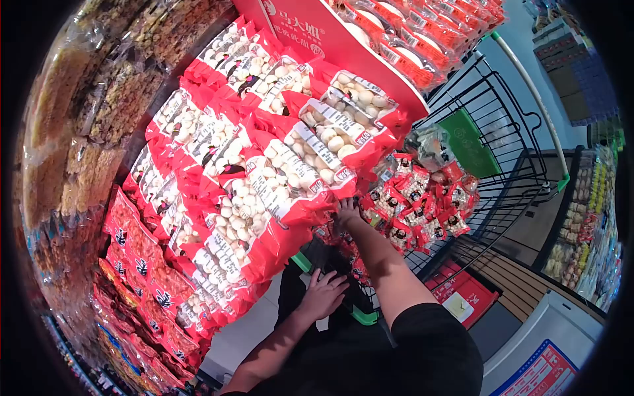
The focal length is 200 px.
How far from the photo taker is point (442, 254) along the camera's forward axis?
3.762 ft

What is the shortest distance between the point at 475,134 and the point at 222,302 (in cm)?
76.3

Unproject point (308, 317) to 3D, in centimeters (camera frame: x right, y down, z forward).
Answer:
(-3.7, 29.9, 43.4)

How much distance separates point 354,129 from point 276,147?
71mm

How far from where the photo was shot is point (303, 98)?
0.552 ft

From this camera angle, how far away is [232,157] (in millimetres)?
201

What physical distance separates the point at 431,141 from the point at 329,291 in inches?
22.56

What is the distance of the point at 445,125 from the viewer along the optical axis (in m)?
0.587

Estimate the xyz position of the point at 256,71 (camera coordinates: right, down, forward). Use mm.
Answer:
(-75, -142, 190)

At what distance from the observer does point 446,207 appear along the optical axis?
0.606m

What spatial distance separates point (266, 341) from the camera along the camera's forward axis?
1.244 ft

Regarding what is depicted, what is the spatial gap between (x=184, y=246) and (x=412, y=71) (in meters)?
0.314

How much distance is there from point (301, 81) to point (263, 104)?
4.5cm

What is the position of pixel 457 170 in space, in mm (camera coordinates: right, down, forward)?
(465, -90, 588)

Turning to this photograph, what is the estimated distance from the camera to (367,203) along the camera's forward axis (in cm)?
68.9

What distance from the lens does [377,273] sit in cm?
39.4

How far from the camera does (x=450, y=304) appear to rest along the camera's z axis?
2.649 ft
